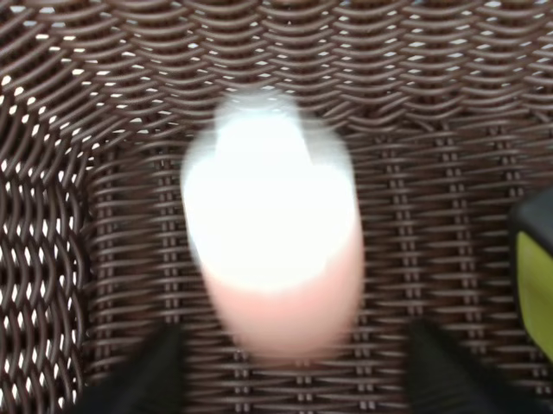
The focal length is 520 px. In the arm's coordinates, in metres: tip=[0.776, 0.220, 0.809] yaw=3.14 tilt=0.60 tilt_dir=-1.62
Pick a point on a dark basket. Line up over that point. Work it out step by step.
Dark basket: pixel (435, 88)
Where the gripper would land: (284, 327)
Error right in the image ≈ 0.056 m
Error up in the image ≈ 0.085 m
Image right, in the arm's axes = (cos(yaw), sin(yaw)) = (cos(3.14), sin(3.14)) = (-1.000, 0.002)
Image up, in the arm's axes = (-sin(yaw), cos(yaw)) = (-0.002, -1.000)
Move = error right × image right + error up × image up = 0.056 × (-1.000, 0.002) + 0.085 × (-0.002, -1.000) = (-0.056, -0.085) m
Goal = tip + move = (0.776, 0.220) + (-0.056, -0.085) = (0.720, 0.135) m
Length of the move = √((-0.056)² + (-0.085)²) = 0.102 m
Lined up before the move (within 0.02 m)? 0.102 ≥ 0.02, so no
